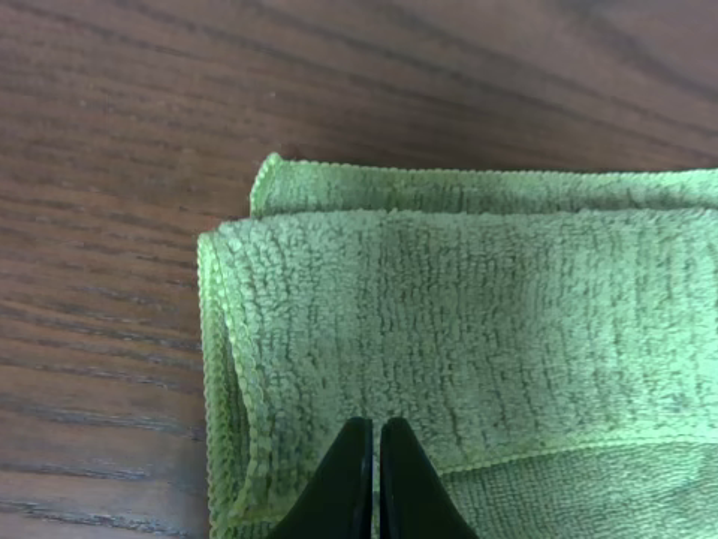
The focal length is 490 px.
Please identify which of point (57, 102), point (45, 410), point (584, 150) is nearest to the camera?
point (45, 410)

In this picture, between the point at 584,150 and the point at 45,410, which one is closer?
the point at 45,410

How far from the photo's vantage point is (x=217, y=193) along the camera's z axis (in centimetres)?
14.2

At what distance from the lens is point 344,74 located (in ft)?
0.523

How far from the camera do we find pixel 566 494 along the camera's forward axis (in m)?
0.132

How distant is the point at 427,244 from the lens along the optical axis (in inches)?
5.55

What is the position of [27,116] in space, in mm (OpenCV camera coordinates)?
(-94, -44, 140)

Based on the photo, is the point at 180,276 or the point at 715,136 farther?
the point at 715,136

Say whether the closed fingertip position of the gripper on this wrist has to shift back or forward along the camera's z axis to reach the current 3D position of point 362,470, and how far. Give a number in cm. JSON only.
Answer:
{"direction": "back", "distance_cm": 2.2}

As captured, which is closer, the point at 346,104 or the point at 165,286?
the point at 165,286

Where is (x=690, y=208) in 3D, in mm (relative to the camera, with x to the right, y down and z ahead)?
(112, -20, 159)

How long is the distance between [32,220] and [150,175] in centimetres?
3.2

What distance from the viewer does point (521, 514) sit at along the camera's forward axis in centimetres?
12.9

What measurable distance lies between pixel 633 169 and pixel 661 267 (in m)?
0.038

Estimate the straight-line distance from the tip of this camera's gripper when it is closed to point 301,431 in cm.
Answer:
3.4

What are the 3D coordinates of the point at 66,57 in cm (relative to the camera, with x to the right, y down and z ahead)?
(-8.7, -6.3, 14.7)

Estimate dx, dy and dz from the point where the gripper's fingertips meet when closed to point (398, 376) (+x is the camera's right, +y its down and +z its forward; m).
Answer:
(0.009, -0.005, 0.037)

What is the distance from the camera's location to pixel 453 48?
169mm

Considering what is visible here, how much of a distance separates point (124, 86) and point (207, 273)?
0.066m

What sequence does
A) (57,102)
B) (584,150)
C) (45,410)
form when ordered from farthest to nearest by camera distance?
(584,150) > (57,102) > (45,410)

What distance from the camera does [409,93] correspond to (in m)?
0.161

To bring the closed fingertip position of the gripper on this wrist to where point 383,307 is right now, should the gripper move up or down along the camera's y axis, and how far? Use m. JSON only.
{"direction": "up", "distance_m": 0.023}

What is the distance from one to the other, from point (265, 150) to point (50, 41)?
7.2cm

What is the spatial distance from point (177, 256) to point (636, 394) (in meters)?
0.139

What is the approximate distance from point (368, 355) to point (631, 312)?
0.272 ft

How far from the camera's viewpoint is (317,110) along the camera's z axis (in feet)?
0.506

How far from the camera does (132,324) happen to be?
0.129 metres
